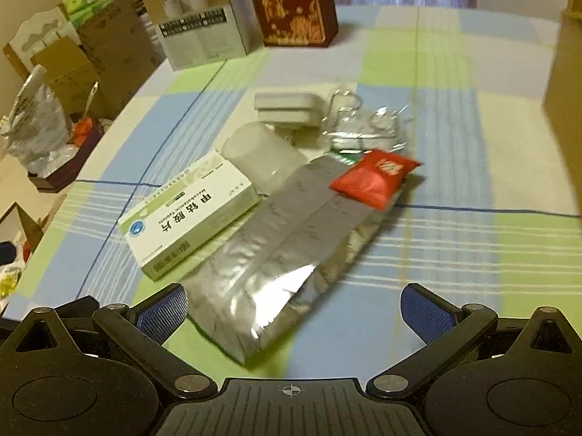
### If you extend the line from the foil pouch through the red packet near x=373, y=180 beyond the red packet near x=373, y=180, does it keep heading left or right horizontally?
Right

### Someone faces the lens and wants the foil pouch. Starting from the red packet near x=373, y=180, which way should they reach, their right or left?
Right

